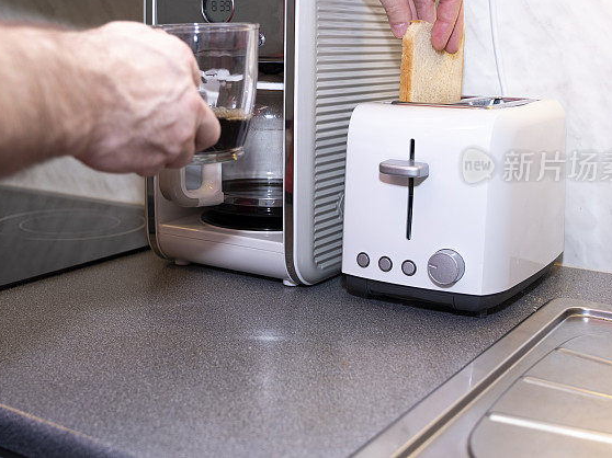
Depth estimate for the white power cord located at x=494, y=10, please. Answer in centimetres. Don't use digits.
one hundred twenty-five centimetres

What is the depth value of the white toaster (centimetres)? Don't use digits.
one hundred four centimetres

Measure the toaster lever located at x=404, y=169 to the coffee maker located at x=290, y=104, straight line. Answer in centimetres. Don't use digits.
thirteen centimetres

